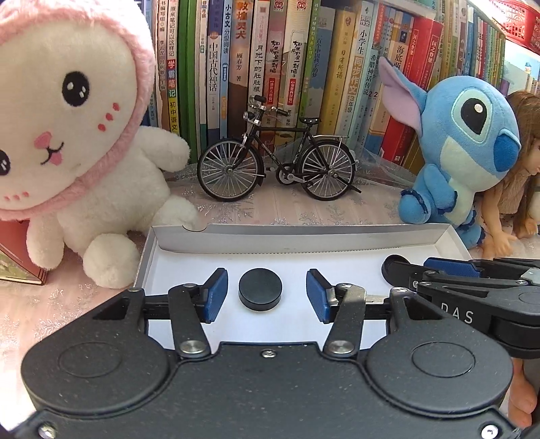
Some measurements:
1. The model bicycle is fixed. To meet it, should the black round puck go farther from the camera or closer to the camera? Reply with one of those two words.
Farther
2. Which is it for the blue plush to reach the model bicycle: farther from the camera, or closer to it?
Farther
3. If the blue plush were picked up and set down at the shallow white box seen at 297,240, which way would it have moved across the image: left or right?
Left
